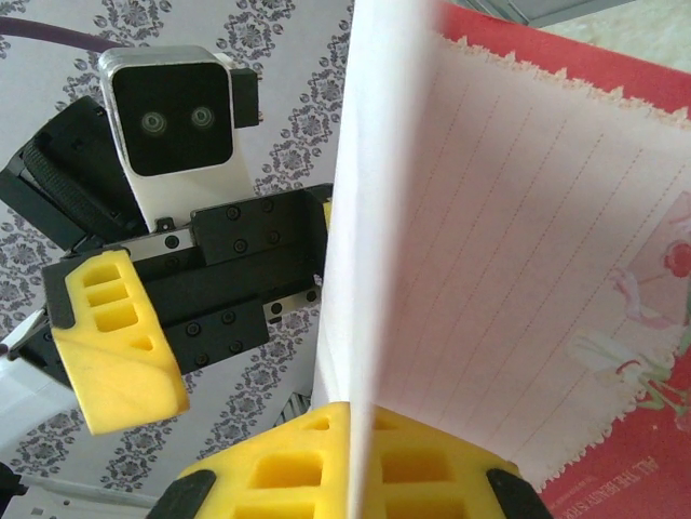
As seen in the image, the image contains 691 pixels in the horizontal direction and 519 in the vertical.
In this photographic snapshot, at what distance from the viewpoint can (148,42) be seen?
1.821 feet

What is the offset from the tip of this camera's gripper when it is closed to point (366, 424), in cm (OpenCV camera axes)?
(0.3, -0.5, -1.4)

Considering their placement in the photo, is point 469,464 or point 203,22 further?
point 203,22

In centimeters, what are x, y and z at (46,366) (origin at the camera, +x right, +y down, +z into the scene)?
(-18.1, 6.2, 25.5)

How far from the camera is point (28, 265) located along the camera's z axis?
1.921 ft

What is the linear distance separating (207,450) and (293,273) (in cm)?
68.0

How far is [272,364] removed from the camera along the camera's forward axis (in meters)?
0.750

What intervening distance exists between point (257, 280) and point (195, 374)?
578mm

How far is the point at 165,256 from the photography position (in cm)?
18.4

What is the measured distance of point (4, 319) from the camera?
596 mm

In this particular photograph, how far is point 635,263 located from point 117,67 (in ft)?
0.682

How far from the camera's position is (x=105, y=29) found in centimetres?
53.6

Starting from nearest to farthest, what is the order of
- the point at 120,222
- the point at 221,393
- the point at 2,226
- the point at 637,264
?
the point at 637,264 < the point at 120,222 < the point at 2,226 < the point at 221,393

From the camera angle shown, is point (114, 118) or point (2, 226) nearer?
point (114, 118)

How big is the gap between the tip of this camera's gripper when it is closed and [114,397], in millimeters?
65

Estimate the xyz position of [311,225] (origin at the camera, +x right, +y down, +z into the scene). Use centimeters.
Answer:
(-1.7, -1.9, 20.7)

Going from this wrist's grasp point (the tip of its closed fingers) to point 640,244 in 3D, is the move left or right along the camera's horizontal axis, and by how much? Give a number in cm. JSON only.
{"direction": "right", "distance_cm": 11.6}

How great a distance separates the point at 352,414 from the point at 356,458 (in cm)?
1.6

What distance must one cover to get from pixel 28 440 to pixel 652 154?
0.853 m

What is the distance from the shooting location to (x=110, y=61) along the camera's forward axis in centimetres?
15.1

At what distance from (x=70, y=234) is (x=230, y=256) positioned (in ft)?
0.359

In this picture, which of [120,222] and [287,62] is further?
[287,62]

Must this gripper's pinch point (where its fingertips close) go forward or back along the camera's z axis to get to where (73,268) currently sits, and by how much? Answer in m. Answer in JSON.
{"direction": "forward", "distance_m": 0.047}

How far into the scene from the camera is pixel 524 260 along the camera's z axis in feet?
0.552

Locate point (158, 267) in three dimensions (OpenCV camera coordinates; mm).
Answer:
(-81, 2, 183)

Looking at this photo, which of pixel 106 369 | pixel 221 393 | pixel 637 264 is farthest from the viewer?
pixel 221 393

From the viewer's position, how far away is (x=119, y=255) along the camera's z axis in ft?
0.486
